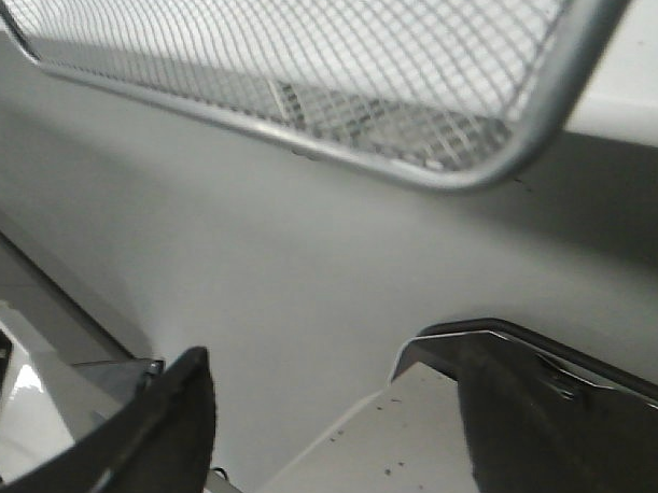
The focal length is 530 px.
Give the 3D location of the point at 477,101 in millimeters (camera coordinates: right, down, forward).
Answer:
(58, -56, 207)

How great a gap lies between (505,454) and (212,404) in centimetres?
5.6

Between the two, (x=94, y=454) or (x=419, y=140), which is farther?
(x=419, y=140)

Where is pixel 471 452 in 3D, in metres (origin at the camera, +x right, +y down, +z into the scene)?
(0.028, 0.041, 0.108)

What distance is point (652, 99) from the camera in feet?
0.554

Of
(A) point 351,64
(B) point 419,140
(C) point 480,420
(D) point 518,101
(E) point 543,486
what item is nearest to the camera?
(E) point 543,486

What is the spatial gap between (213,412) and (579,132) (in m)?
0.157

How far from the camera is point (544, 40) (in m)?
0.191

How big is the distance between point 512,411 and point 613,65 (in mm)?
141

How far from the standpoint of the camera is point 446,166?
0.154 meters

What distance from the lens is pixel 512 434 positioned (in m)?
0.085

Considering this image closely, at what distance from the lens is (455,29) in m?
0.213

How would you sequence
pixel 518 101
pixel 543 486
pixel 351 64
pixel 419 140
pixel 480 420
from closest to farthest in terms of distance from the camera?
pixel 543 486 < pixel 480 420 < pixel 419 140 < pixel 518 101 < pixel 351 64

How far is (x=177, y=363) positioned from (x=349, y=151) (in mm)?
101

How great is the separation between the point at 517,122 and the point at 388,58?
119 mm

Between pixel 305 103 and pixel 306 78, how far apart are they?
0.013 metres

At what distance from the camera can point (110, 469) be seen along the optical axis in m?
0.070

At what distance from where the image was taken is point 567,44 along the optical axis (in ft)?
0.377

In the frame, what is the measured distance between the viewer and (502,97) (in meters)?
0.201

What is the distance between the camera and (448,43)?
0.214 meters

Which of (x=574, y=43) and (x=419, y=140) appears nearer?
(x=574, y=43)

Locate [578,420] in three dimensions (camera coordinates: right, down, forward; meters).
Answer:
(0.036, 0.025, 0.078)

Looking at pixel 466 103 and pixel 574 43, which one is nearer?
pixel 574 43
